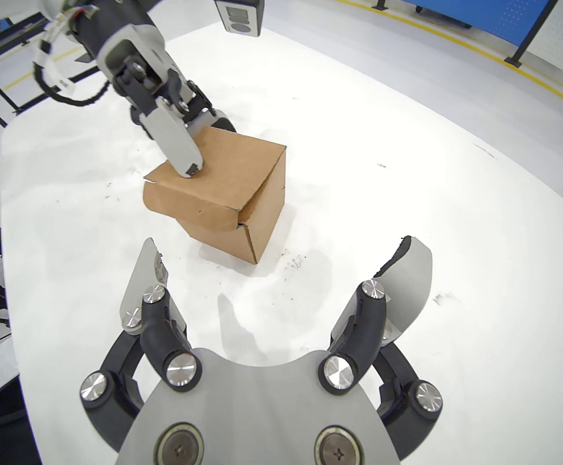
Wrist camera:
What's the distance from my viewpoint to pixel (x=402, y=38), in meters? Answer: Around 1.594 m
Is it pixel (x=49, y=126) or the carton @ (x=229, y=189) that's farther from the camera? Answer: Pixel (x=49, y=126)
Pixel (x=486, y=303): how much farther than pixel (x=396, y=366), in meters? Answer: Around 0.102 m
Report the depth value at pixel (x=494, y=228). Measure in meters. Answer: Around 0.207 m
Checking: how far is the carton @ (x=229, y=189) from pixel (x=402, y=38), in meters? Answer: Around 2.363 m
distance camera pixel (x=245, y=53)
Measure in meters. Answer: Around 0.409 m
